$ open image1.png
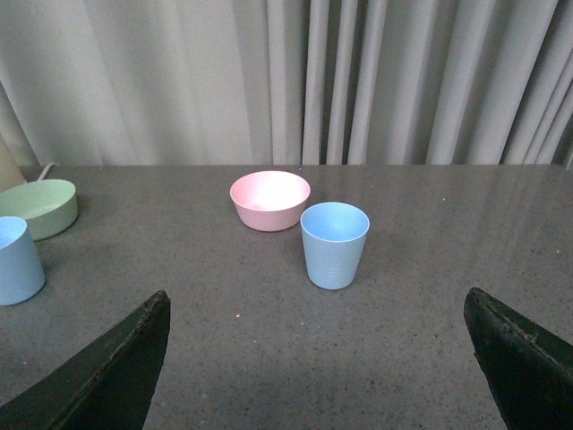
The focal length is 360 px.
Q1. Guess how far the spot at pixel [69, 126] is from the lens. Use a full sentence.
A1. From the viewpoint of this photo, the spot at pixel [69, 126] is 69.5 cm away.

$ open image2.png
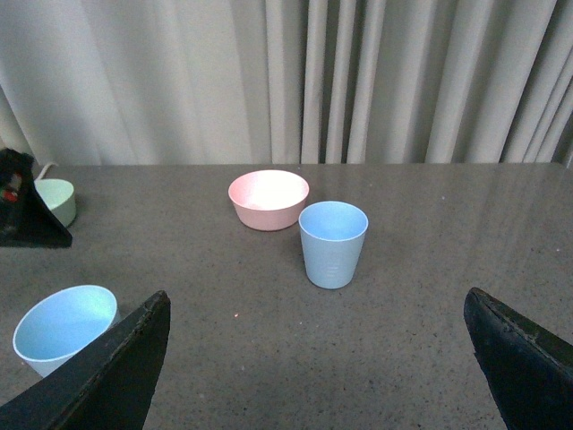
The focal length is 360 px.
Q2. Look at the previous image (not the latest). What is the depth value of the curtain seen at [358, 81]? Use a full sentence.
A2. In camera coordinates, the curtain seen at [358, 81] has a depth of 61.3 cm.

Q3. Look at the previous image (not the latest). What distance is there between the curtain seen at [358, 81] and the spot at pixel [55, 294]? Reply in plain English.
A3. Straight-line distance, the curtain seen at [358, 81] to the spot at pixel [55, 294]: 55.2 cm.

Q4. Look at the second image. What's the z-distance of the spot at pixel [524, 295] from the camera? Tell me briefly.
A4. The depth of the spot at pixel [524, 295] is 40.9 cm.

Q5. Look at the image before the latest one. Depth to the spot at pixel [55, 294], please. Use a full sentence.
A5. Relative to the camera, the spot at pixel [55, 294] sits at a depth of 42.2 cm.

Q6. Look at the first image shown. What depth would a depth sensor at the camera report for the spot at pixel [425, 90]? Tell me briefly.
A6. The depth of the spot at pixel [425, 90] is 64.0 cm.

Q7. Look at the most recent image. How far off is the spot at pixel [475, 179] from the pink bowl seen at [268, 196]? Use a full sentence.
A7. A string stretched from the pink bowl seen at [268, 196] to the spot at pixel [475, 179] would measure 38.7 cm.

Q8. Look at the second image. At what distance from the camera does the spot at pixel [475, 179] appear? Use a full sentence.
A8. Measured from the camera, the spot at pixel [475, 179] is 65.5 cm away.

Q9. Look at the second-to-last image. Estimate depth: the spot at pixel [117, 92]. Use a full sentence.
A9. Along the camera's viewing axis, the spot at pixel [117, 92] is 64.2 cm out.

